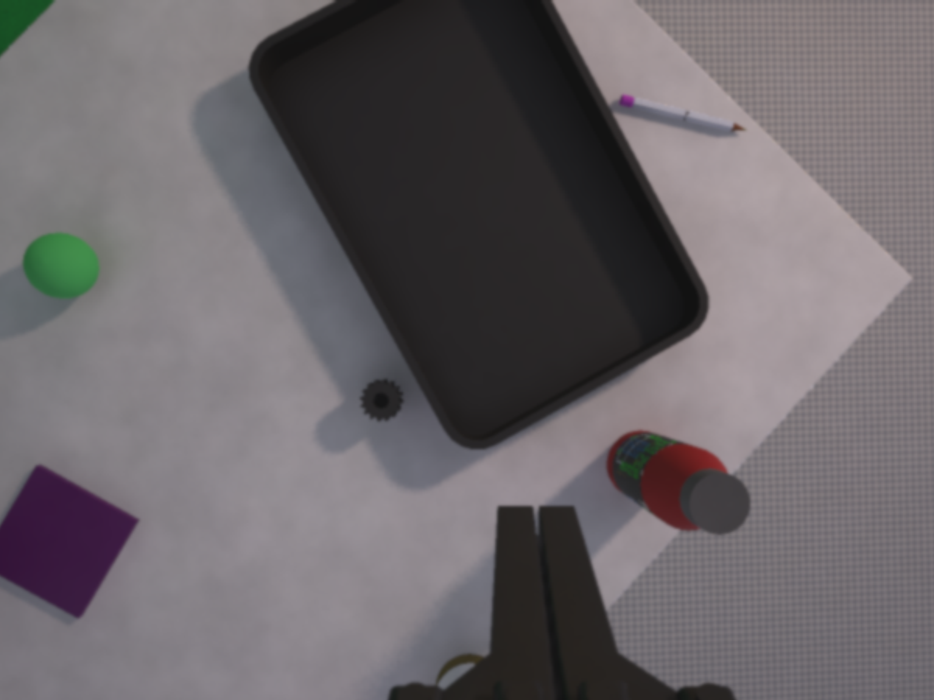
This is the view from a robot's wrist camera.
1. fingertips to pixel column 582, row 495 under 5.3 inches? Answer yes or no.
No.
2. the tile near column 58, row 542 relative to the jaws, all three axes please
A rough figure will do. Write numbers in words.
Eleven inches to the left, seven inches down, nine inches forward.
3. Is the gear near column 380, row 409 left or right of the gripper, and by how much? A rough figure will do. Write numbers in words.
Three inches to the left.
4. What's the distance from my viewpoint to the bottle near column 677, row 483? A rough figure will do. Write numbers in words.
Thirteen inches.
